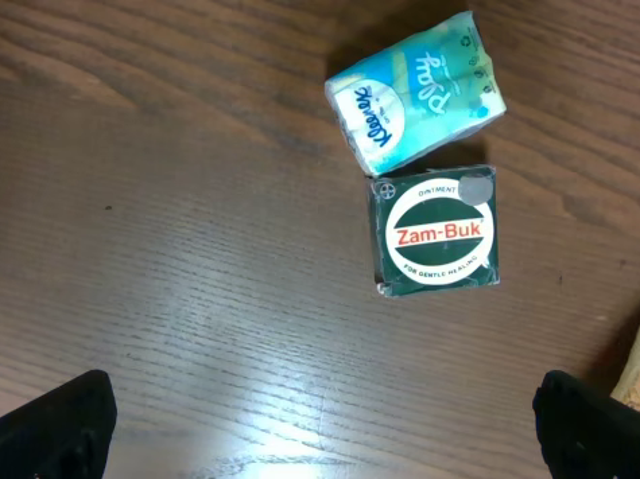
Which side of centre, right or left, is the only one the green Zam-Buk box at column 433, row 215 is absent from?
Left.
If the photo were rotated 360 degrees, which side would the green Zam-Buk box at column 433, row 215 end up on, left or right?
Right.
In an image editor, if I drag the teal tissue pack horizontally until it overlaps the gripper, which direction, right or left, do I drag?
Left.
